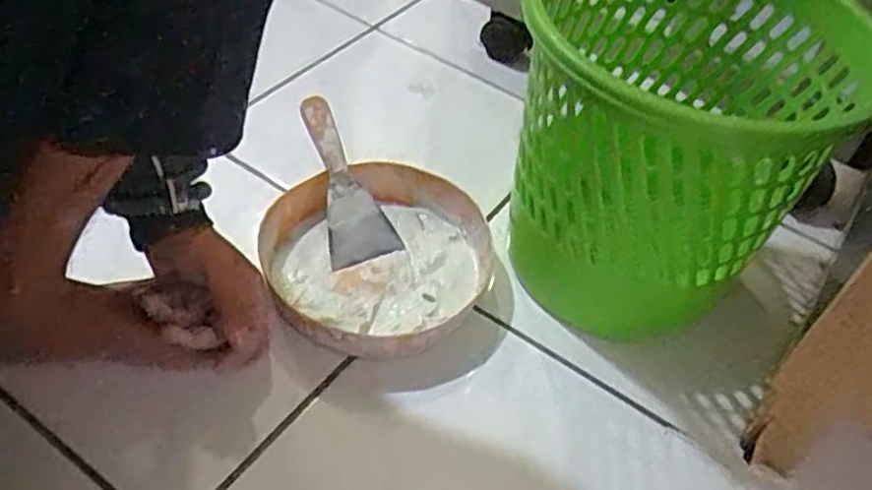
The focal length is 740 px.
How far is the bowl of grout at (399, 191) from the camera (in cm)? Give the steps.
Edges: (259, 260), (494, 260)
True size across the view ≈ 21.1 cm
Size in pixels = 494 - 259 = 235 px
Distance from the camera = focal length · true size / size in pixels = 740 · 21.1 / 235 = 66.4 cm
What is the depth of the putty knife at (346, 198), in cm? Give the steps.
Edges: (316, 95), (368, 260)
True size across the view ≈ 16.2 cm
Size in pixels = √((368 - 316)² + (260 - 95)²) = 173 px
Distance from the camera = focal length · true size / size in pixels = 740 · 16.2 / 173 = 69.3 cm
